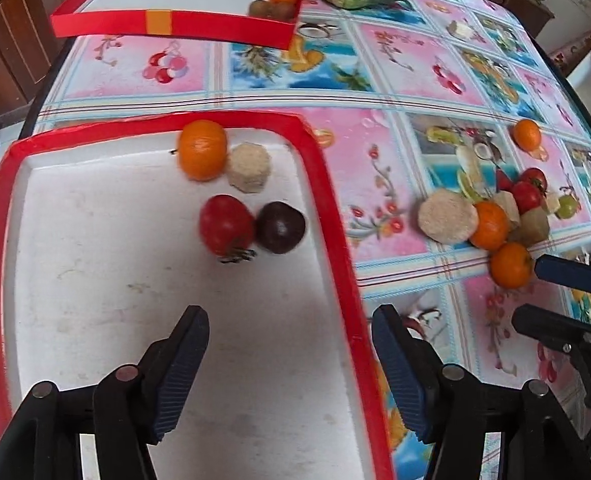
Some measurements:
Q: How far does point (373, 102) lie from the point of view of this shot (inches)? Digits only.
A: 9.6
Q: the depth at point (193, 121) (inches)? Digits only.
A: 6.5
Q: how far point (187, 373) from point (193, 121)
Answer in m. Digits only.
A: 0.137
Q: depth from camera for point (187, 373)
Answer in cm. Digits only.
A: 9.1
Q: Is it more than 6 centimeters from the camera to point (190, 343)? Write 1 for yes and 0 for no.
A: 1
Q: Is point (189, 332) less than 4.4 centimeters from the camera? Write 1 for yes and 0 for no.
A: 0
